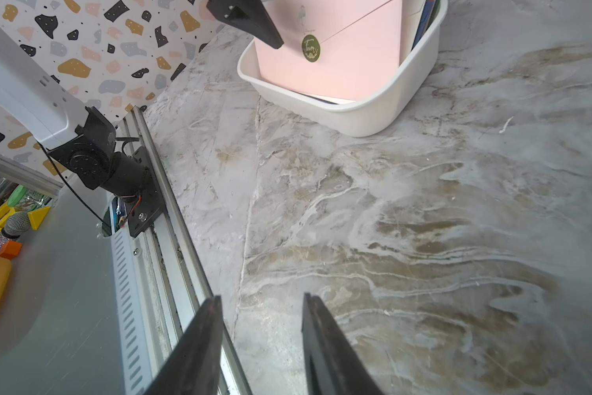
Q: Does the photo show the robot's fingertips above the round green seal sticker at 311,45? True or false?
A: false
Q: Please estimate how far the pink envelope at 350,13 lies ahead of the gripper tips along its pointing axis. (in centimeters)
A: 24.1 cm
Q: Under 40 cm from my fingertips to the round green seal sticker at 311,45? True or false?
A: true
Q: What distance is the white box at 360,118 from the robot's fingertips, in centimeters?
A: 20.5 cm
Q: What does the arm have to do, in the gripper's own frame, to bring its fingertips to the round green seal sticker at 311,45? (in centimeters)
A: right by 5.6 cm / up by 6.0 cm / forward by 28.3 cm
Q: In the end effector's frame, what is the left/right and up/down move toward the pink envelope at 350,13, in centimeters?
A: right by 8.7 cm / up by 9.1 cm
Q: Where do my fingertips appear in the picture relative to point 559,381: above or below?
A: above
